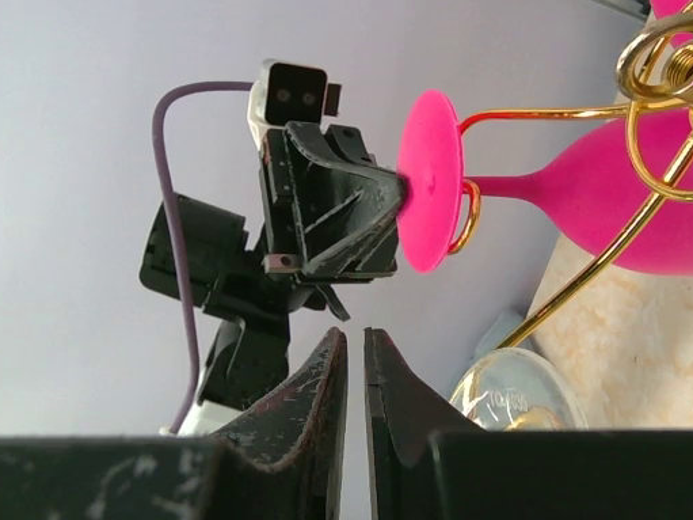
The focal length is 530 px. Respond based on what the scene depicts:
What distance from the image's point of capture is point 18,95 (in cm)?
62.6

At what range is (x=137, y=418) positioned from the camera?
0.80 meters

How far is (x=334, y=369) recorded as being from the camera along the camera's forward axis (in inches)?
4.37

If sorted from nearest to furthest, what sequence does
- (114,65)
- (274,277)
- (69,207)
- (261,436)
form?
(261,436)
(274,277)
(114,65)
(69,207)

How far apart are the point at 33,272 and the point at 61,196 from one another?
0.11 m

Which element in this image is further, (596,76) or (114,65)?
(596,76)

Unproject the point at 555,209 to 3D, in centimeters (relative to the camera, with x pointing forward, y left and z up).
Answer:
(22.6, -9.1, 2.2)

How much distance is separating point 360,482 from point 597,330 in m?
0.50

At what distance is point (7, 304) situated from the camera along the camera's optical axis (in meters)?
0.71

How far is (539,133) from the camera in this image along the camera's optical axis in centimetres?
72.0

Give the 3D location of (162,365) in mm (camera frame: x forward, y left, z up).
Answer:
(769, 263, -151)

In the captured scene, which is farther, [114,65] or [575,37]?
[575,37]

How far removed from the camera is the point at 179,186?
68.7 cm

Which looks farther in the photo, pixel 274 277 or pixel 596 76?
pixel 596 76

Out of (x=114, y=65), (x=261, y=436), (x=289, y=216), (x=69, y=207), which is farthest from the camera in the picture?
(x=69, y=207)

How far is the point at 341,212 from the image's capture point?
0.29 metres

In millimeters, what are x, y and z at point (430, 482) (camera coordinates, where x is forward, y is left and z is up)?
(44, -7, -19)

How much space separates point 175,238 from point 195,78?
13.70 inches

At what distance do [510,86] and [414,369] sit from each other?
0.44m

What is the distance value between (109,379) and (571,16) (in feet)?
2.62

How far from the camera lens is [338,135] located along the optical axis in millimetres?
336

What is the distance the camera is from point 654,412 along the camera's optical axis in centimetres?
49.3

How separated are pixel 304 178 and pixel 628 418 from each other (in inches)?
16.82
